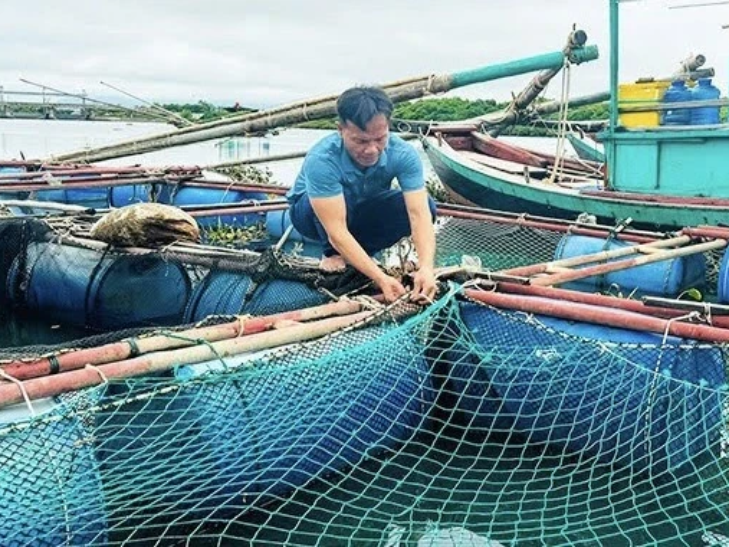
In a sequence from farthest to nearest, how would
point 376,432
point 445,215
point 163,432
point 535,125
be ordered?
point 535,125
point 445,215
point 376,432
point 163,432

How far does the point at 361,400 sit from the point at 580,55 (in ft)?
20.8

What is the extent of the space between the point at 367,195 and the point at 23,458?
257 cm

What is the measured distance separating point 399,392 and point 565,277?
4.14 ft

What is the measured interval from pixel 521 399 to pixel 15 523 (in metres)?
2.47

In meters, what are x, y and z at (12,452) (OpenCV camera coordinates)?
(-1.14, 0.58, 2.91)

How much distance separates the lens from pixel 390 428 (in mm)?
4454

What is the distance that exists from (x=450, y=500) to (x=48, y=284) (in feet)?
13.7

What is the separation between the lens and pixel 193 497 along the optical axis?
367 cm

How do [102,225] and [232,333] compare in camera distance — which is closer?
[232,333]

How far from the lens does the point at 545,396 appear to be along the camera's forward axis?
169 inches

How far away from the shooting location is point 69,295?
22.6ft

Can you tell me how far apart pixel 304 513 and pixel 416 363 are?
36.2 inches

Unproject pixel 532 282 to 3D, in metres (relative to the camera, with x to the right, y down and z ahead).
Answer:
(0.88, 0.05, 4.75)

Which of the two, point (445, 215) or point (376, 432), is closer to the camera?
point (376, 432)

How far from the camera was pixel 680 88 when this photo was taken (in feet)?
31.3

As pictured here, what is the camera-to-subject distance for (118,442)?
340 cm

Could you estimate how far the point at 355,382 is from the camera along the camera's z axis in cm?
414

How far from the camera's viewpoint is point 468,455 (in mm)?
4736

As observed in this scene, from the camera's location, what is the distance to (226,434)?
3692 mm

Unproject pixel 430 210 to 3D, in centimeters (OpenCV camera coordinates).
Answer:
(37, -35, 507)

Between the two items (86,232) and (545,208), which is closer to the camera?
(86,232)

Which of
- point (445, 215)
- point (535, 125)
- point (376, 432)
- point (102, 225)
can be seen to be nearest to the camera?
point (376, 432)
